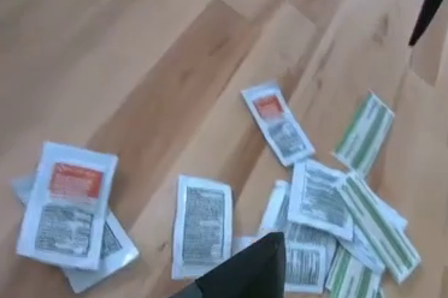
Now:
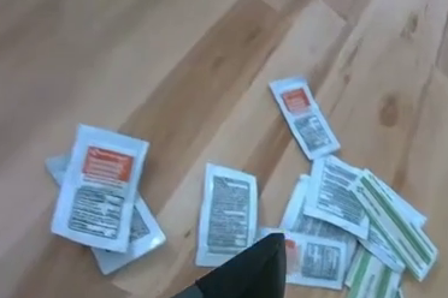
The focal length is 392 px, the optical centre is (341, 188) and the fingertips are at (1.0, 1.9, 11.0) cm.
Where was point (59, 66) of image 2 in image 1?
[20, 83]
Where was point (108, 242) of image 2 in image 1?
[79, 260]
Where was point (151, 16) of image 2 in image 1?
[115, 29]
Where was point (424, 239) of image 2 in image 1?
[403, 239]
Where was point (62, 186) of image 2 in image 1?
[27, 206]
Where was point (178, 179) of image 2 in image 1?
[150, 192]
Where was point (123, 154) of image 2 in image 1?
[91, 170]
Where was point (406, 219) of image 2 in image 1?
[387, 219]
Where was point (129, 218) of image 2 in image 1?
[100, 235]
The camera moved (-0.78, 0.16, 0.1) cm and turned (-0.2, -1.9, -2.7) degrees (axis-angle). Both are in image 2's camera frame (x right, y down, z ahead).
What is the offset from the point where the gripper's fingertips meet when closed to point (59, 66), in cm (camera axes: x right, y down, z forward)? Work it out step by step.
Match in image 1: (20, 83)
Lens distortion: small, but the parallax is too slight for a reliable depth
Depth by eye ≈ 20.9 cm
Right of the camera ≈ -15.2 cm
Down from the camera ≈ -6.6 cm
Offset = (right, down, depth) − fingertips = (-15.2, -6.6, 20.9) − (1.0, 1.9, 11.0) = (-16.2, -8.5, 9.9) cm
Between the fingers? no
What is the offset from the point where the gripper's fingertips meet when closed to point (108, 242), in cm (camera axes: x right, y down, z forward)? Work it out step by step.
Match in image 1: (79, 260)
Lens distortion: small, but the parallax is too slight for a reliable depth
Depth by eye ≈ 18.9 cm
Right of the camera = (x − centre x) × depth ÷ focal length = (108 − 341) × 18.9 ÷ 392 = -11.2 cm
Down from the camera = (y − centre y) × depth ÷ focal length = (242 − 188) × 18.9 ÷ 392 = 2.6 cm
Offset = (right, down, depth) − fingertips = (-11.2, 2.6, 18.9) − (1.0, 1.9, 11.0) = (-12.2, 0.7, 7.9) cm
Between the fingers? no
